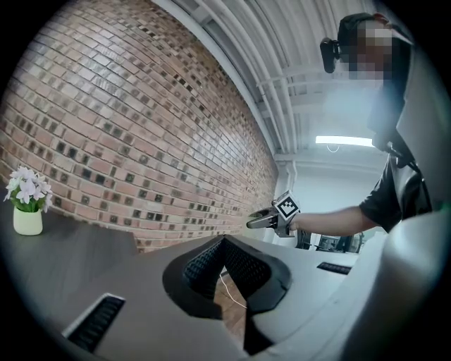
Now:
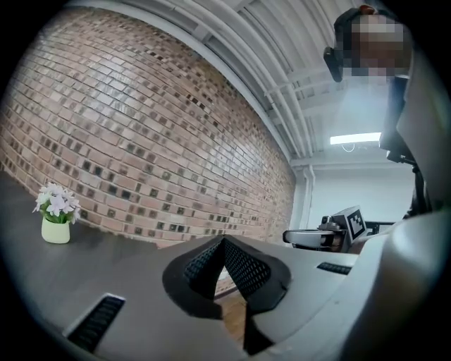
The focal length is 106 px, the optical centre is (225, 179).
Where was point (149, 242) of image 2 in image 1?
[126, 231]
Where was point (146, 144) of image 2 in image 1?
[124, 124]
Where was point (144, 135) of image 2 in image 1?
[123, 113]
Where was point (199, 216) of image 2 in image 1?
[178, 204]
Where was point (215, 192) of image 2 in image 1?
[196, 179]
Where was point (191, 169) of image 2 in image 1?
[171, 154]
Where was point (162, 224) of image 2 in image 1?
[138, 212]
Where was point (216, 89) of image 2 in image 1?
[207, 73]
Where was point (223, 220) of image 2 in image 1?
[204, 209]
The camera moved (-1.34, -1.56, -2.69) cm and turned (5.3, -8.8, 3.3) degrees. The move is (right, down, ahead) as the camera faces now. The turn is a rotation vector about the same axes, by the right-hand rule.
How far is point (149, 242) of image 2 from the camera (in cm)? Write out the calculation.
Same point in image 1: (126, 231)
Lens distortion: too large to triangulate
Depth ≈ 50.4 cm
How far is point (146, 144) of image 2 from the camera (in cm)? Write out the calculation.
Same point in image 1: (124, 124)
Lens distortion: too large to triangulate
Depth ≈ 50.9 cm
